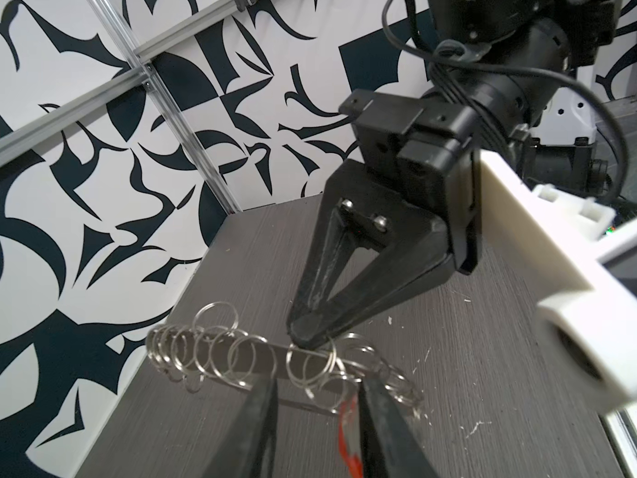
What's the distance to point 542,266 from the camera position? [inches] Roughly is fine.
5 inches

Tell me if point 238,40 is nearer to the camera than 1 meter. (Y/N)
Y

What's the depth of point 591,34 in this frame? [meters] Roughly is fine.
0.16 meters

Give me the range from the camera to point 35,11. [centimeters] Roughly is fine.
54 centimeters

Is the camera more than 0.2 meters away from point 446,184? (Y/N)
N

